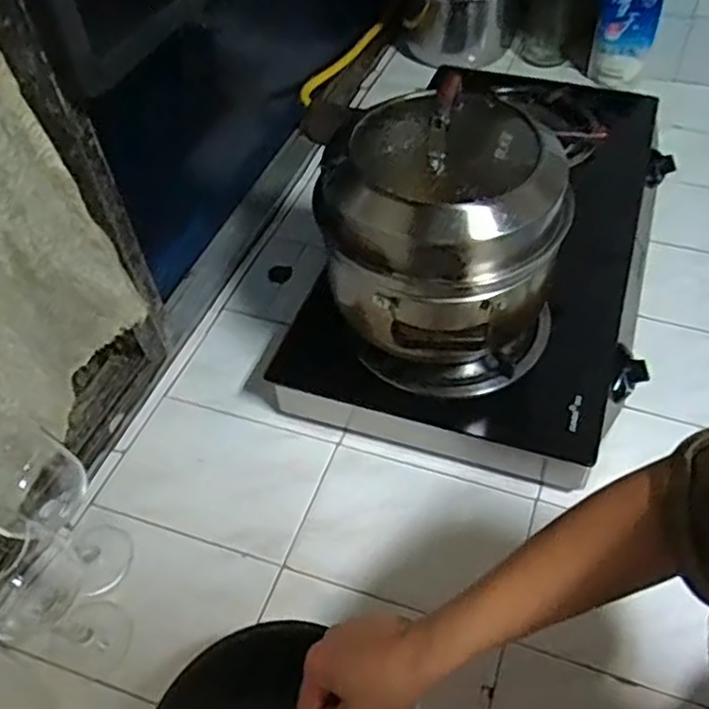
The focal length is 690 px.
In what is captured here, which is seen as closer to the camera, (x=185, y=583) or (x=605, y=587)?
(x=605, y=587)

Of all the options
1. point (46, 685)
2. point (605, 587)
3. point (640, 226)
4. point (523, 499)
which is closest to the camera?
point (605, 587)

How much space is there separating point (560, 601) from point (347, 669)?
148 mm

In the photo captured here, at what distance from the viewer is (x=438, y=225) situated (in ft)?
1.877

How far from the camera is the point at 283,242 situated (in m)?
0.951

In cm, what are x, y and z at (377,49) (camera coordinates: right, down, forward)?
(4.6, -57.6, 130.8)

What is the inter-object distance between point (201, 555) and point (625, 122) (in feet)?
2.767

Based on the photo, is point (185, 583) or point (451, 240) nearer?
point (451, 240)

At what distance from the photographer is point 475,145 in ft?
1.995

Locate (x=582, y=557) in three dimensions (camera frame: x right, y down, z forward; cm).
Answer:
(13.9, 12.4, 41.4)

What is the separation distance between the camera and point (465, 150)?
60.9 centimetres

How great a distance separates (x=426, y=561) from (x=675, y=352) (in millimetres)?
417

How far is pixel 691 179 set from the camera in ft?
3.301

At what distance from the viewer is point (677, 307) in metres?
0.866

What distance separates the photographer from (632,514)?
409 millimetres

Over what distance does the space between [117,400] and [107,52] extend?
456 millimetres

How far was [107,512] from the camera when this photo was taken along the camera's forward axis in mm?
729

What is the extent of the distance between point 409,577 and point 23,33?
1.872 ft

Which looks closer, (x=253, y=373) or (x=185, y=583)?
(x=185, y=583)

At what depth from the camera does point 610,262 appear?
35.26 inches

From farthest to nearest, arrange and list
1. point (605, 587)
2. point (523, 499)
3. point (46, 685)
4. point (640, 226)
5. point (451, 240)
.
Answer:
point (640, 226)
point (523, 499)
point (46, 685)
point (451, 240)
point (605, 587)

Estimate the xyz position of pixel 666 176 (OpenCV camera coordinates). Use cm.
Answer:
(46.1, -26.2, 99.4)

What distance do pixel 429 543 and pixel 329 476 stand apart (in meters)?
0.143
